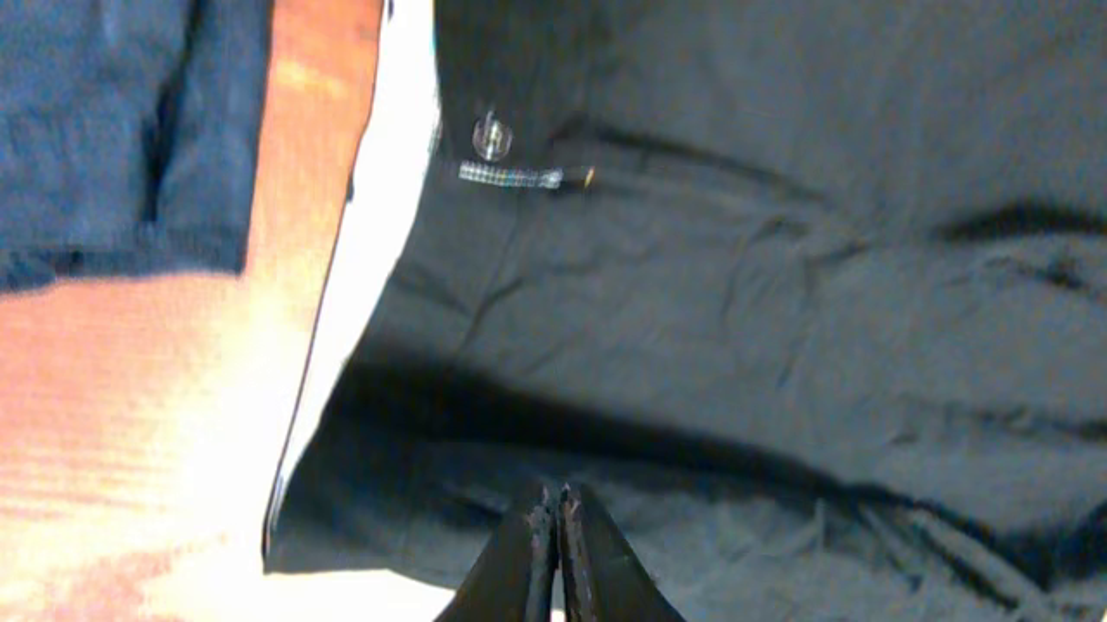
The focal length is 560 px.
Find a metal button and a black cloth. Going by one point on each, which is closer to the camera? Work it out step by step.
Metal button: pixel (490, 130), depth: about 23.6 cm
Black cloth: pixel (767, 336), depth: about 28.2 cm
Comparison: 23.6 < 28.2
Answer: metal button
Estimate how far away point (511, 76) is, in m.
0.236
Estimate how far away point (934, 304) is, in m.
0.302
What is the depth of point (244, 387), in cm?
23.1
